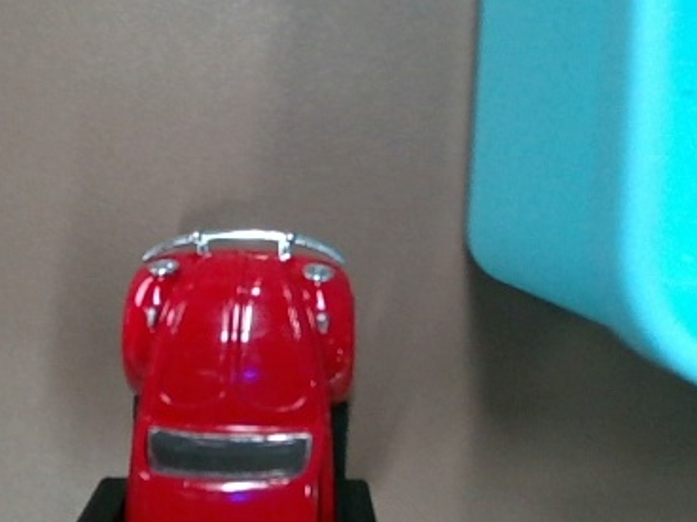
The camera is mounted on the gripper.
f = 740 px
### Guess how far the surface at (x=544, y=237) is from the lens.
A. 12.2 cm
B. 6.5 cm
A

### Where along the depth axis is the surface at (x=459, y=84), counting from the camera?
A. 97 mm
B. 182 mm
B

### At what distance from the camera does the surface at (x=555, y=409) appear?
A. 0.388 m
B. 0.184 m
B

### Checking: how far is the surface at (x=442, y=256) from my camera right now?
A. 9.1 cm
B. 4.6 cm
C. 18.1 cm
C

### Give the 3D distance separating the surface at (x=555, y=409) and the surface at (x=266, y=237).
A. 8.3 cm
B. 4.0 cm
A

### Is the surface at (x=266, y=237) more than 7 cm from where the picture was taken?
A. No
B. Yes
B

